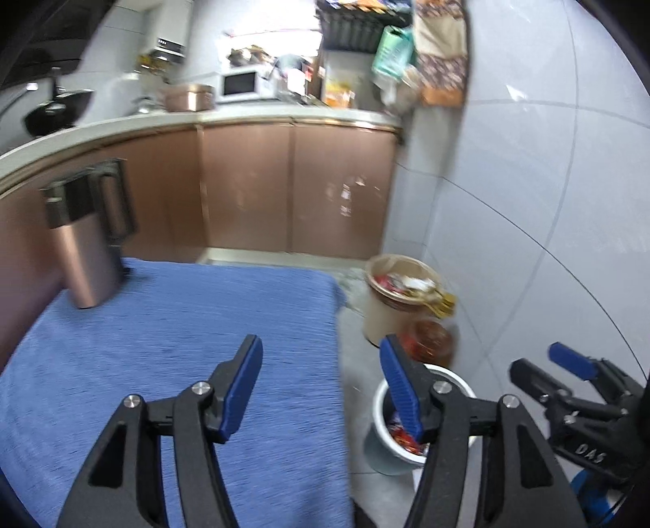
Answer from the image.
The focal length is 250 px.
**Question:** How far does the spot at x=466, y=186 lie from the point of view of this shot? Give it in cm. A rough figure will do.
**Answer:** It's 66 cm away.

**Question:** Of the blue-clothed table located at x=162, y=345 and the spot at x=510, y=251, is the latter farther from the camera? True or false?
**Answer:** True.

**Question:** Depth check: which is nearer the camera, the spot at x=450, y=373 or the spot at x=520, y=194?
**Answer:** The spot at x=520, y=194 is nearer the lens.

**Question:** From the camera's viewpoint, is the spot at x=352, y=128 closer in than the spot at x=494, y=448? True or false?
**Answer:** False.

**Question:** Depth of the spot at x=384, y=198 from the viewer? Give it in cm. A rough figure will do.
**Answer:** Maybe 108 cm.

**Question:** Estimate, in the real 3D scene, the distance from the blue-clothed table located at x=162, y=345 to the spot at x=510, y=251. Give it in cm. A rough figure will do.
**Answer:** My estimate is 69 cm.

